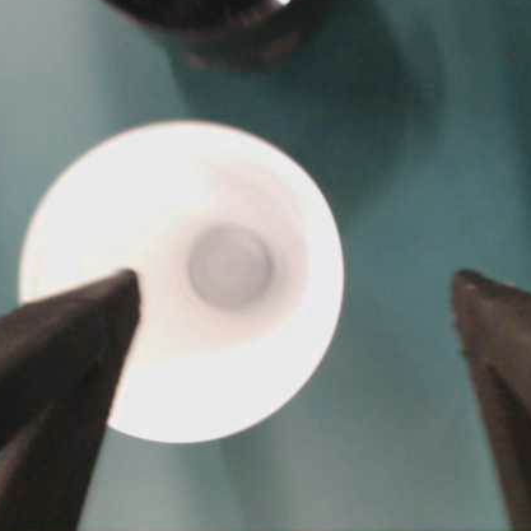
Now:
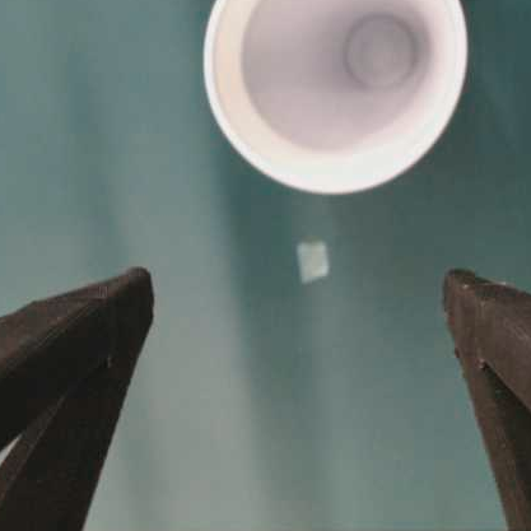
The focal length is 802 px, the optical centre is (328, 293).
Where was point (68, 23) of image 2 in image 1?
out of view
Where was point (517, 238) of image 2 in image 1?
[509, 194]
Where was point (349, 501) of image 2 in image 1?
out of view
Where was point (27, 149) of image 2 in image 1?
out of view
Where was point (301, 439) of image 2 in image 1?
[256, 513]
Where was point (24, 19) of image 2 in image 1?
out of view
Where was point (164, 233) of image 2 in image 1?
hidden
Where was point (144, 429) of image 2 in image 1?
hidden
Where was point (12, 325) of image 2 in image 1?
on the gripper
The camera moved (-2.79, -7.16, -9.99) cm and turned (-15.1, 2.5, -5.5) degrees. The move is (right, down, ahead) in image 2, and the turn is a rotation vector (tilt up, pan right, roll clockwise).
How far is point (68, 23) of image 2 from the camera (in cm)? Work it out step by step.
In image 1: out of view, so can't triangulate
Depth ≈ 32.8 cm
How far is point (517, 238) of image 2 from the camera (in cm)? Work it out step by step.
In image 1: (509, 194)
Lens distortion: small
With the camera's turn undone = (509, 194) rotated by (15.1, -2.5, 5.5) degrees = (503, -13)
Disparity in y = -13 − 238 = -251 px
Pixels from centre = -13 − 293 = -306 px
Depth = (focal length × move down − pixels from centre × move ahead) / disparity = (802 × (-7.16) − (-306) × (-9.99)) / (-251) = (-5742.32 − 3056.94) / (-251) = -8799.26 / (-251) = 35.1 cm
